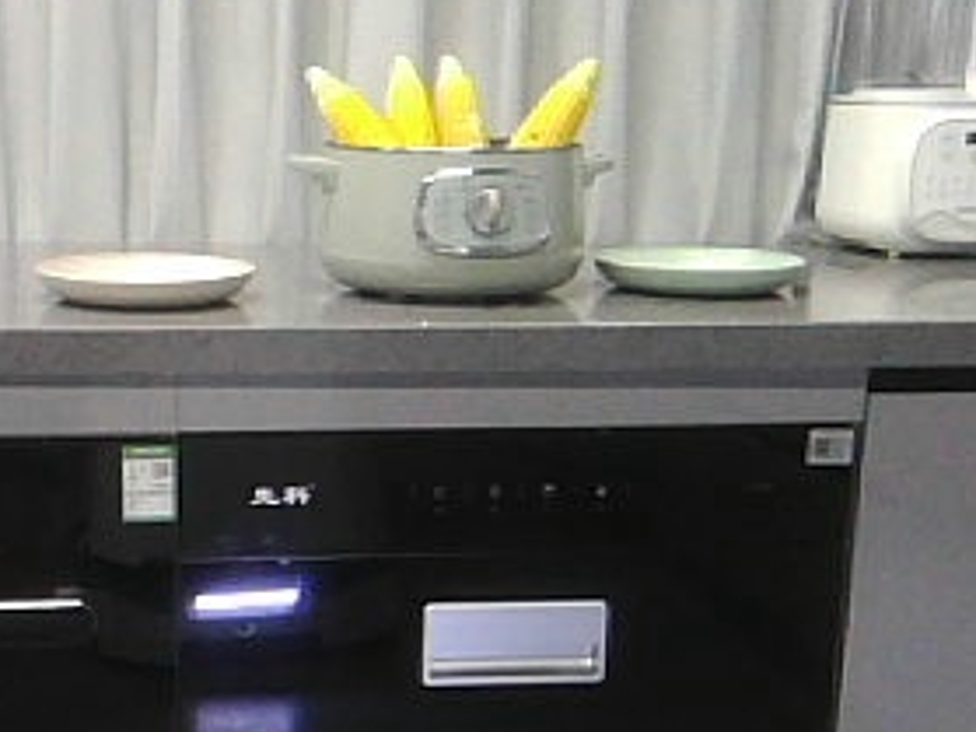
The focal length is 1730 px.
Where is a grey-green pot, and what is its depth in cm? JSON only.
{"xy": [453, 218], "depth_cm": 147.2}
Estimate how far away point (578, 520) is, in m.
1.476
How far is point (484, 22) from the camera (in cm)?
197.3
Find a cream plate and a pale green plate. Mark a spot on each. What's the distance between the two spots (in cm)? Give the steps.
Cream plate: at (141, 274), depth ≈ 157.6 cm
Pale green plate: at (704, 267), depth ≈ 164.8 cm
Gap in the image plane ≈ 52.9 cm
Depth gap = 164.8 − 157.6 = 7.2 cm
Total distance = √(gap in the image plane² + depth gap²) = √(52.9² + 7.2²) = 53.4 cm
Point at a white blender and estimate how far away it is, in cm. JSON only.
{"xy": [935, 89], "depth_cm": 192.7}
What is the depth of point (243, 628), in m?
1.462
